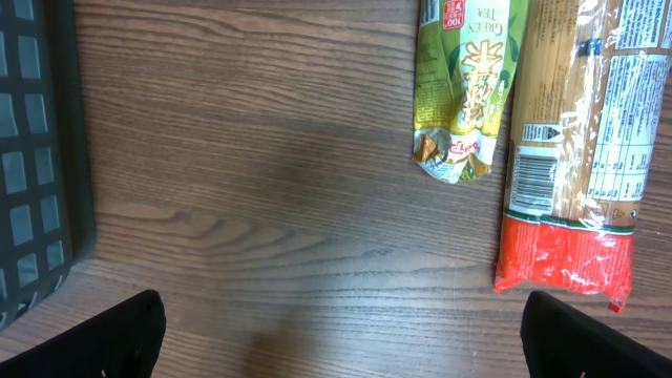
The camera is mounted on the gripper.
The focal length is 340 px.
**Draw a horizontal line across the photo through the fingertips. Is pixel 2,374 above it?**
No

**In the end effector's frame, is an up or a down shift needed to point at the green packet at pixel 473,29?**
Up

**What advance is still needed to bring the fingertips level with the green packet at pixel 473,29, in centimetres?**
13.5 centimetres

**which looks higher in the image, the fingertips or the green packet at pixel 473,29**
The green packet at pixel 473,29

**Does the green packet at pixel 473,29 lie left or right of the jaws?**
Right

